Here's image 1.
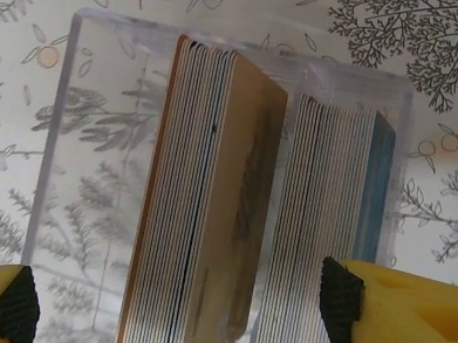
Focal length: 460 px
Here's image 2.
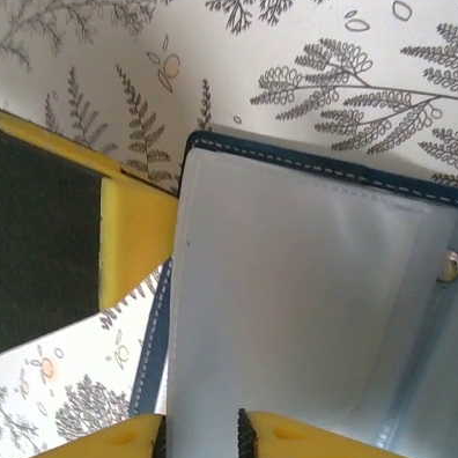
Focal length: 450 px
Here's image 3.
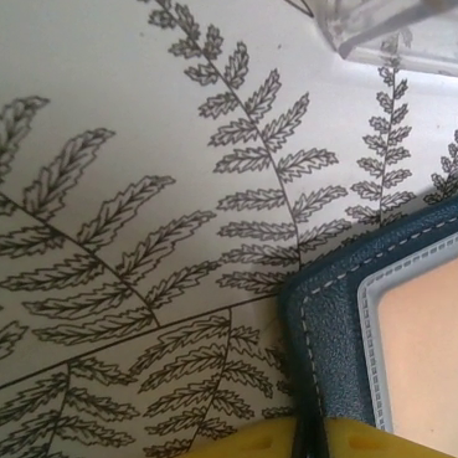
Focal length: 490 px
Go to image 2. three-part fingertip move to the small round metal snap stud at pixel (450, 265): right by 2 inches, then up by 1 inch, then forward by 1 inch
